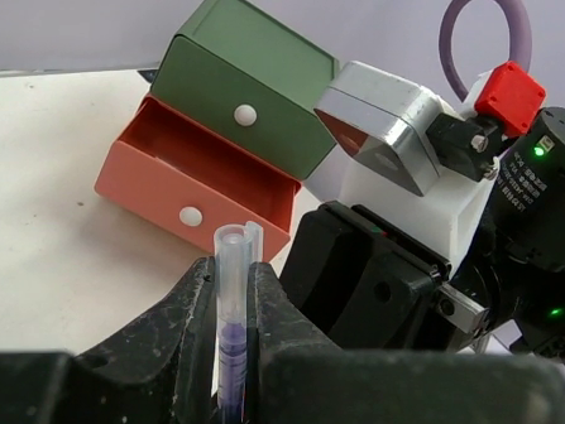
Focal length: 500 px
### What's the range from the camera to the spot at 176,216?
About 463 mm.

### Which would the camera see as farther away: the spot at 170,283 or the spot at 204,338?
The spot at 170,283.

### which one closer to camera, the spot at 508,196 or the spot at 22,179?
The spot at 508,196.

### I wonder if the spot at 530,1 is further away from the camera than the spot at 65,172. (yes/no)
Yes.

